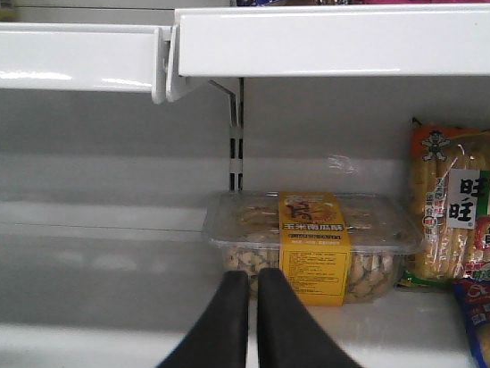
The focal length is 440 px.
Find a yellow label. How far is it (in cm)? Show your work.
Position in the image: (313, 242)
Endpoints: (280, 249), (351, 249)
Size in pixels = 351 − 280 = 71 px
Physical size ≈ 7.2 cm
Distance from the camera = focal length × physical size ÷ size in pixels = 440 × 7.2 ÷ 71 = 44.6 cm
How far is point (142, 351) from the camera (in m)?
0.433
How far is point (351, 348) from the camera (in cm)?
43.2
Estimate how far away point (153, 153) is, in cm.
59.8
